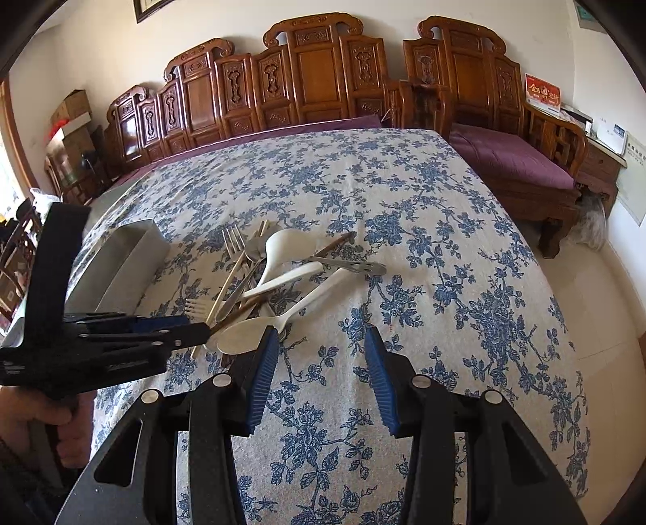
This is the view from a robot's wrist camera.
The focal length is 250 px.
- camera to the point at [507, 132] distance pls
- 36.0 in
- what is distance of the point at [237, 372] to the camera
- 3.3 in
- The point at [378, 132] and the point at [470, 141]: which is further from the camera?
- The point at [470, 141]
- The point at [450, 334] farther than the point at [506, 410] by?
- 5.4 in
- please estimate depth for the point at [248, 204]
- 15.1 in
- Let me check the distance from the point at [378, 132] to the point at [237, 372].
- 25.9 in
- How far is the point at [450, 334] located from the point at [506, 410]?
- 5.8 in
